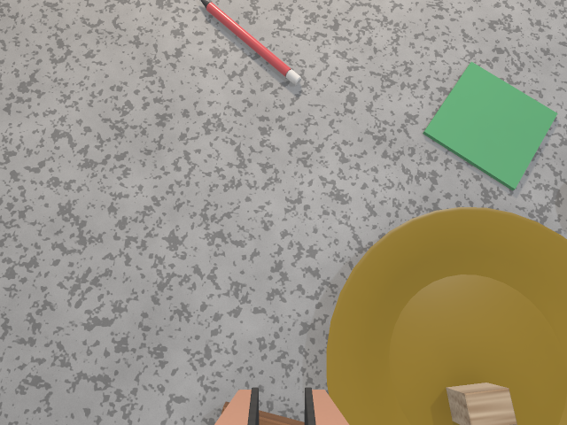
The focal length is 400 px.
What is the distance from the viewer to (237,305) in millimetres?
306

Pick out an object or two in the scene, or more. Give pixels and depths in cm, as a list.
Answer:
- block [481,405]: 26.4 cm
- tile [491,125]: 35.6 cm
- plate [453,320]: 30.7 cm
- pen [252,42]: 36.2 cm

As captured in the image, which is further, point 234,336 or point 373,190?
point 373,190

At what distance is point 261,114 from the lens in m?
0.351

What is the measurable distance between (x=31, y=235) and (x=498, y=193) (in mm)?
384

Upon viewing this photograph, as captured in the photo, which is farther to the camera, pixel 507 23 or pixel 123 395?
pixel 507 23

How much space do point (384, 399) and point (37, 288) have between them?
10.62 inches

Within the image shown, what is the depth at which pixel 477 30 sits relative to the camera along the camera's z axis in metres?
0.389

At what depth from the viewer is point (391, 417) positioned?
283 millimetres

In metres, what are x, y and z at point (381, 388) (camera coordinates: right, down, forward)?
(0.071, 0.127, 0.288)

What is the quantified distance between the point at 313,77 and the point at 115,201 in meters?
0.203

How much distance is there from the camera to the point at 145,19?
1.220 ft

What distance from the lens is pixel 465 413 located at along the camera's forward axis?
267mm

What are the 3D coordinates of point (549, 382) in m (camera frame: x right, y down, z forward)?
(0.199, 0.127, 0.299)

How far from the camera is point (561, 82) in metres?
0.378

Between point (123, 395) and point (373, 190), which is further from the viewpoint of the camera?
point (373, 190)

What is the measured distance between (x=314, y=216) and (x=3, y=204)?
24.9cm

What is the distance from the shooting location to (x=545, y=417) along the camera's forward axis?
0.292m
